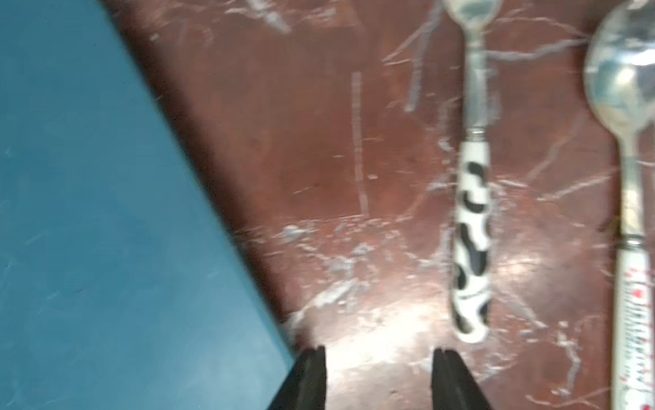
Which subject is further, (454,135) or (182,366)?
(182,366)

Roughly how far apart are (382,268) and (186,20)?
0.135 m

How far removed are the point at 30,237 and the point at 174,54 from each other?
100 mm

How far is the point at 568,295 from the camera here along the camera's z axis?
16.4cm

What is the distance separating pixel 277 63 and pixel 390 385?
147mm

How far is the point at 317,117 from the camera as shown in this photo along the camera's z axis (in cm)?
16.6

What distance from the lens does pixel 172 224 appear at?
18.0cm

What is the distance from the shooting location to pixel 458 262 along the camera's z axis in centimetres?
16.0

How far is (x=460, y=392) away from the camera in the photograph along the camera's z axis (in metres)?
0.078

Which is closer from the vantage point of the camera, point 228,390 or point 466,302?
point 466,302

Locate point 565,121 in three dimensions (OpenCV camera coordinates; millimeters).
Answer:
(105, -34, 150)

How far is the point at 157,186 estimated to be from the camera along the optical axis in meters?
0.177

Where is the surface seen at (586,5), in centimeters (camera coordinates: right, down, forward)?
(11.1, -7.9, 13.9)

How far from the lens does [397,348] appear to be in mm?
181

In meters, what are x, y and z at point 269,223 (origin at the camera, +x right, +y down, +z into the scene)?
(-0.025, 0.007, 0.179)

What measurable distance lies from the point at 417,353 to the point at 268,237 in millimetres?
85

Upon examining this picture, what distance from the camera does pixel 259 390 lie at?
0.622 ft

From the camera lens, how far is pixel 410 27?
153mm

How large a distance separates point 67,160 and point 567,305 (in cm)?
23.2

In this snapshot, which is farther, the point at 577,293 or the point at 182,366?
the point at 182,366

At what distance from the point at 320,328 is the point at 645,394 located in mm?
144
